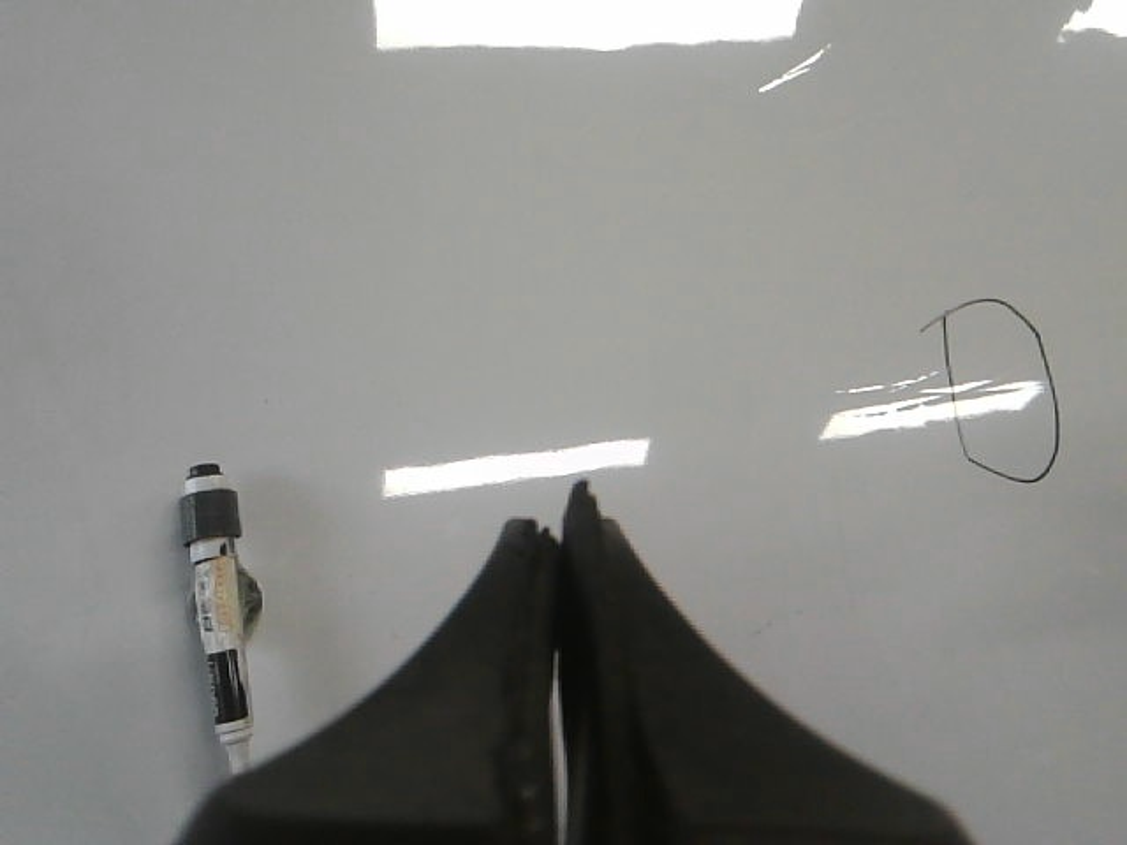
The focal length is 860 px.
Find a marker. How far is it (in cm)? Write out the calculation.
Pixel: (208, 506)
Edges: (197, 620), (242, 615)
Span in pixels = √((242 - 197)² + (620 - 615)²) = 45 px
Actual span ≈ 1.8 cm
Distance = focal length · actual span / span in pixels = 860 · 1.8 / 45 = 34.4 cm
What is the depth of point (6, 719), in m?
0.365
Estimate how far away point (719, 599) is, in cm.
45.0
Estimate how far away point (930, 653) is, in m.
0.470
